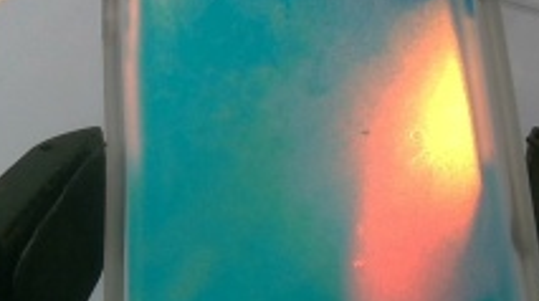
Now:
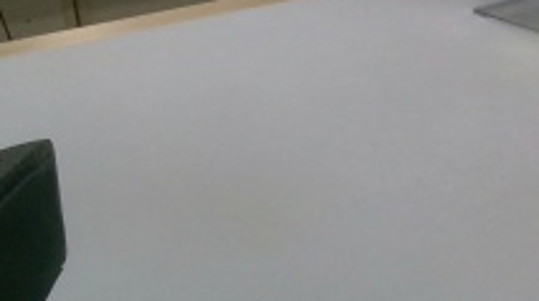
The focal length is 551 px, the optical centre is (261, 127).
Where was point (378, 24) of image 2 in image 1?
out of view
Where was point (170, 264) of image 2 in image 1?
out of view
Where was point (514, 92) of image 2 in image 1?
hidden
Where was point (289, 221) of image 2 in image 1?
out of view
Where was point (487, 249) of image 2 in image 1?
out of view
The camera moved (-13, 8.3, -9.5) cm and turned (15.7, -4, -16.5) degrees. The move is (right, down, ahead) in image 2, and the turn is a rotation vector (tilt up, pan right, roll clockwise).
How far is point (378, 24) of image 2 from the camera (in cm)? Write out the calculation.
In image 1: out of view, so can't triangulate
Depth ~ 44.9 cm
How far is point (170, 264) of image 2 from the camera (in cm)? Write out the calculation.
In image 1: out of view, so can't triangulate
Depth ~ 22.3 cm
